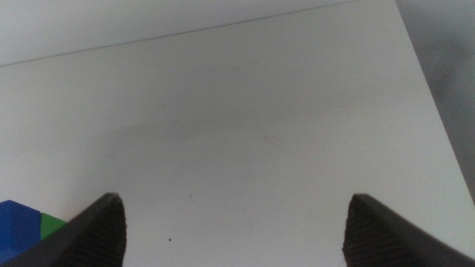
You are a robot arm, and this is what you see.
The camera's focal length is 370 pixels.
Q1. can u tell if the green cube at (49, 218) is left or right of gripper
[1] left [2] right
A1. 1

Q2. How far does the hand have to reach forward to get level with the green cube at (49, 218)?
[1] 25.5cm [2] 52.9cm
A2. 1

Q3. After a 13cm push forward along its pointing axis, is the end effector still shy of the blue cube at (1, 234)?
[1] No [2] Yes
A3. 2

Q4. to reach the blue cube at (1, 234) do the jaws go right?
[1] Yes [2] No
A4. 2

